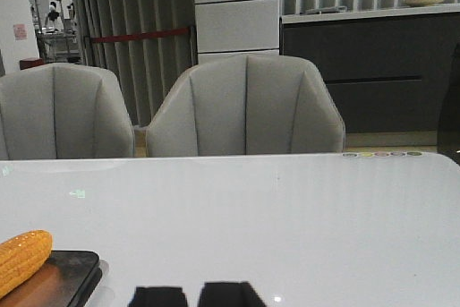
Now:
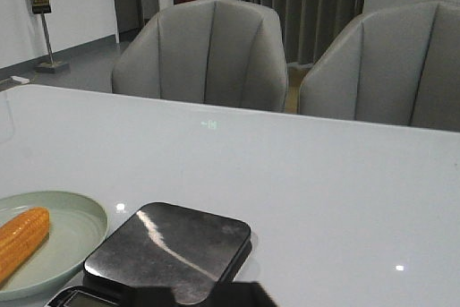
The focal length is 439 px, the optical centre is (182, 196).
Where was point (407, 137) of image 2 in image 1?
[239, 163]
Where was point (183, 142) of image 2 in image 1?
[32, 195]
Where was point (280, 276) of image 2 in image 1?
hidden
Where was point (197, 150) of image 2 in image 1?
[46, 200]
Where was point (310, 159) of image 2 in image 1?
[158, 192]
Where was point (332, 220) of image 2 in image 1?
[181, 239]
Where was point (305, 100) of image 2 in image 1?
[152, 145]
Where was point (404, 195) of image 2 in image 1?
[240, 208]
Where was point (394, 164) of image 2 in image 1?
[230, 185]
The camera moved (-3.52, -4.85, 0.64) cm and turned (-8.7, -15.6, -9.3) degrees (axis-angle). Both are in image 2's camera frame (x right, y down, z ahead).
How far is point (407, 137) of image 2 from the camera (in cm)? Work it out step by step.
Match in image 1: (239, 163)
Lens distortion: small
With the camera's turn undone = (239, 163) rotated by (8.7, 15.6, 9.3) degrees = (382, 110)
Disparity in y = 110 - 137 = -27 px
Pixels from centre = 110 - 196 = -86 px
Depth = (focal length * move down - pixels from centre * move ahead) / disparity = (439 * (-4.85) - (-86) * 0.64) / (-27) = (-2129.15 - (-55.04)) / (-27) = -2074.11 / (-27) = 76.8 cm
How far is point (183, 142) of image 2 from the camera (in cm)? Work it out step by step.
Match in image 1: (32, 195)
Lens distortion: small
With the camera's turn undone = (32, 195) rotated by (8.7, 15.6, 9.3) degrees = (163, 116)
Disparity in y = 116 - 142 = -26 px
Pixels from centre = 116 - 196 = -80 px
Depth = (focal length * move down - pixels from centre * move ahead) / disparity = (439 * (-4.85) - (-80) * 0.64) / (-26) = (-2129.15 - (-51.2)) / (-26) = -2077.95 / (-26) = 79.9 cm
